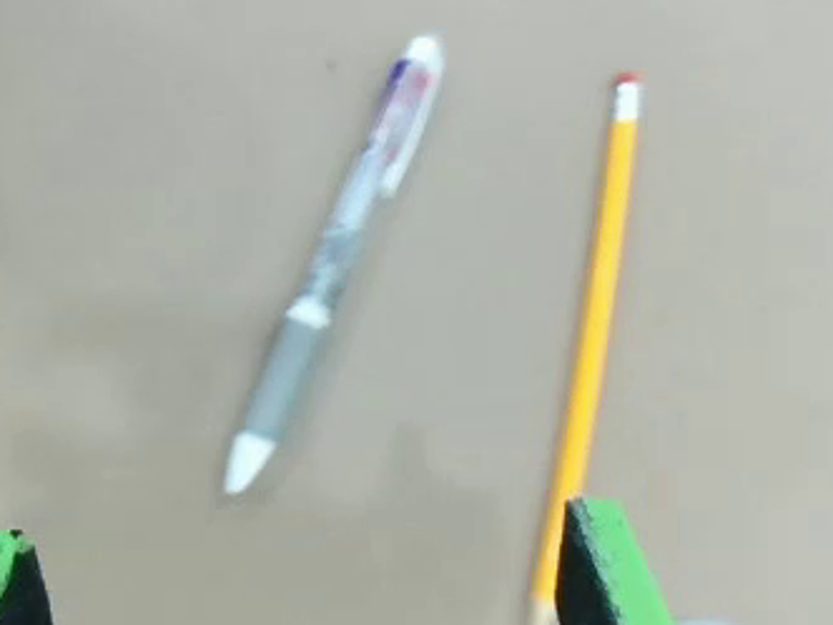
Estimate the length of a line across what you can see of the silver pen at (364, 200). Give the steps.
Physical size ≈ 14.7 cm
Endpoints: (235, 494), (435, 39)
Size in the image = √((435 - 235)² + (494 - 39)²) = 497 px
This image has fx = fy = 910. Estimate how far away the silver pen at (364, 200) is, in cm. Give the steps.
Depth = focal length × physical size / size in the image = 910 × 14.7 / 497 = 26.9 cm
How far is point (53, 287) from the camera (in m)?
0.248
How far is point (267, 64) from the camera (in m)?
0.262
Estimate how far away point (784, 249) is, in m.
0.284
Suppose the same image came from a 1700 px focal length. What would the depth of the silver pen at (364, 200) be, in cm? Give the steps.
Depth = focal length × physical size / size in the image = 1700 × 14.7 / 497 = 50.3 cm
